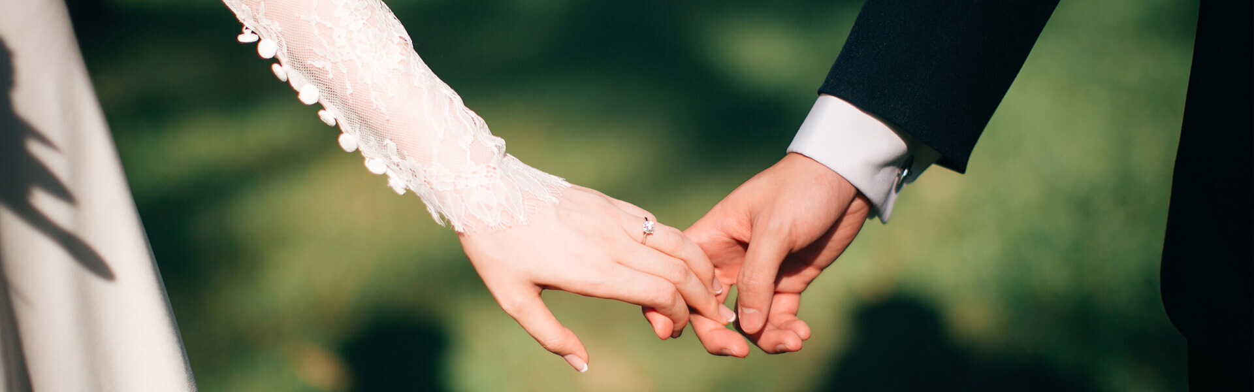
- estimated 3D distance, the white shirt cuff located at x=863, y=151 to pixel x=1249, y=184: 18.9cm
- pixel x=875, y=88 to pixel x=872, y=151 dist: 4.2cm
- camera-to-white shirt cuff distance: 48.0cm
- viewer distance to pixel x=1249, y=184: 33.6cm
